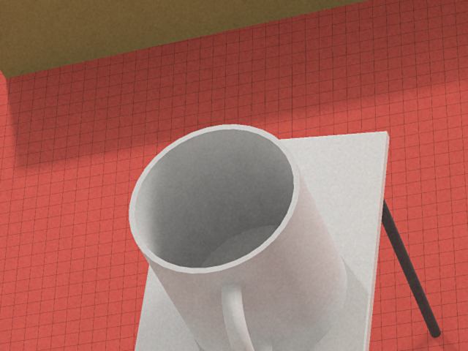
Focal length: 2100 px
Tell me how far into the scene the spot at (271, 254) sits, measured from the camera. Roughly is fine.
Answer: Approximately 102 cm
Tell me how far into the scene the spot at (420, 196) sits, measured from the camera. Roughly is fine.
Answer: Approximately 136 cm
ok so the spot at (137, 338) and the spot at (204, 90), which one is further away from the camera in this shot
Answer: The spot at (204, 90)
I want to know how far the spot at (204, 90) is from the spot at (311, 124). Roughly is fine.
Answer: Approximately 9 cm
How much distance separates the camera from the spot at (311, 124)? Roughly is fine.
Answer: Approximately 142 cm
